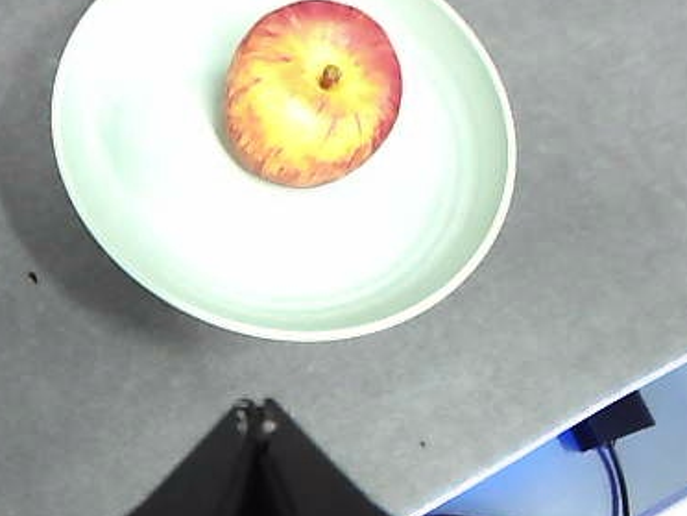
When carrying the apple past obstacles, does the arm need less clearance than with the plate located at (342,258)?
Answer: Yes
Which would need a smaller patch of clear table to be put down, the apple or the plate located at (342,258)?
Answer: The apple
